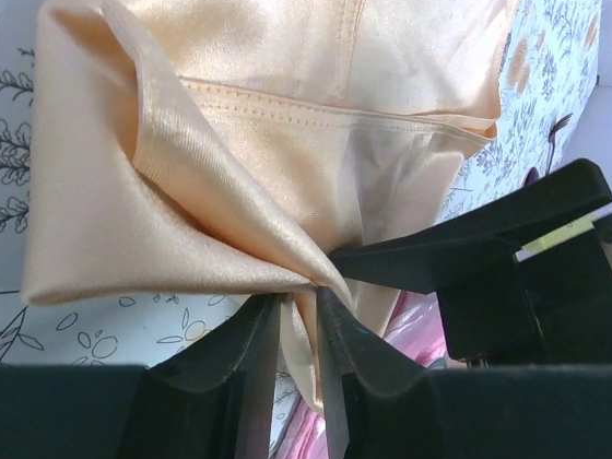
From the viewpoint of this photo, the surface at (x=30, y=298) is 0.105 metres away.
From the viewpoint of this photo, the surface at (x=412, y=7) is 0.196 metres away.
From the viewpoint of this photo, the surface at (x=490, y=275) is 0.208 metres away.
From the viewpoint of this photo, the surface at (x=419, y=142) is 0.249 metres away.
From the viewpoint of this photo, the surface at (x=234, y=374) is 0.072 metres away.
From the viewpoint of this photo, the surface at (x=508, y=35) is 0.316 metres away.
